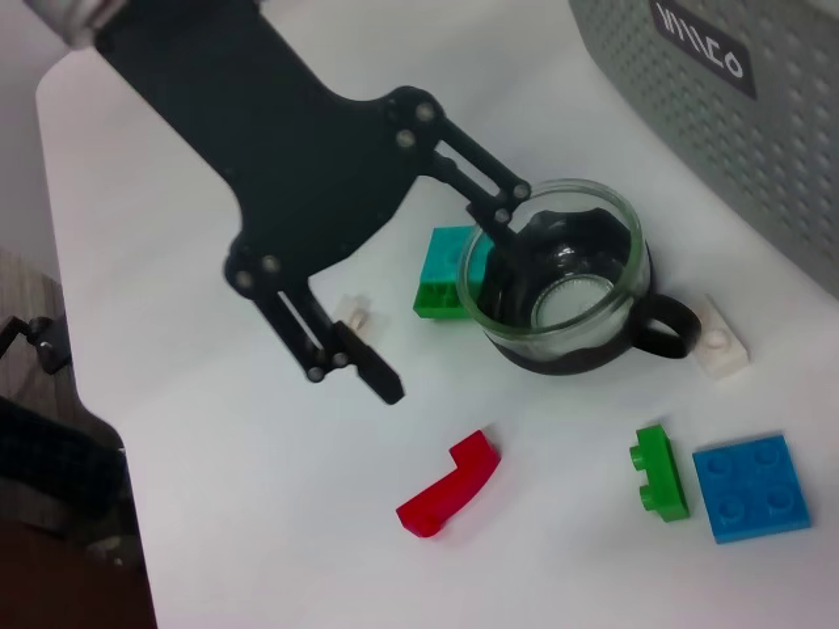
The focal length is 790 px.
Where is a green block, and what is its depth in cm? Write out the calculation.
Pixel: (662, 494)
Edge pixels: (644, 428), (669, 520)
Span in the image = sqrt((669 - 644)**2 + (520 - 428)**2) = 95 px
Physical span ~ 3.4 cm
Distance = focal length * physical span / span in the image = 790 * 3.4 / 95 = 28.3 cm
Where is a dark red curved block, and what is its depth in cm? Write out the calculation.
Pixel: (426, 511)
Edge pixels: (411, 530), (488, 443)
Span in the image = sqrt((488 - 411)**2 + (530 - 443)**2) = 116 px
Physical span ~ 4.7 cm
Distance = focal length * physical span / span in the image = 790 * 4.7 / 116 = 32.0 cm
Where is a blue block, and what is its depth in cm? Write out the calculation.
Pixel: (750, 485)
Edge pixels: (742, 443), (761, 535)
Span in the image = sqrt((761 - 742)**2 + (535 - 443)**2) = 94 px
Physical span ~ 3.2 cm
Distance = focal length * physical span / span in the image = 790 * 3.2 / 94 = 26.9 cm
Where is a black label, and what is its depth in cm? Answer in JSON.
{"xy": [717, 51], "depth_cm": 25.4}
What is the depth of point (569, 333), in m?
0.307
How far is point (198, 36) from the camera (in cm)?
19.9
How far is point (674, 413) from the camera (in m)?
0.312
